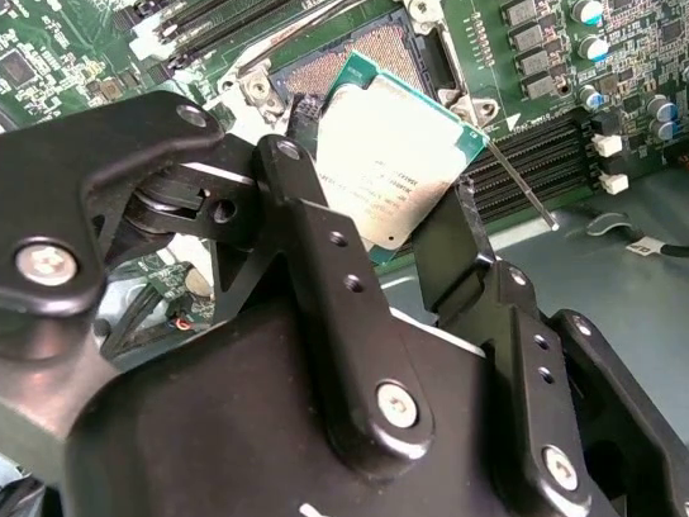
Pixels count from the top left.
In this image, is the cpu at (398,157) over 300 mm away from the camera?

no

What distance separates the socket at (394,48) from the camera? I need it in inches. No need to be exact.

About 8 in from the camera.

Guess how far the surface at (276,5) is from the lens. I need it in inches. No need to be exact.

It's about 7 in away.

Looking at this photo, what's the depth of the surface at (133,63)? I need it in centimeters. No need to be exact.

It's about 20 cm away.

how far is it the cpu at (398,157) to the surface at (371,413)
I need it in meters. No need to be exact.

Approximately 0.10 m.

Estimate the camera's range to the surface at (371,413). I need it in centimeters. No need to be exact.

About 6 cm.

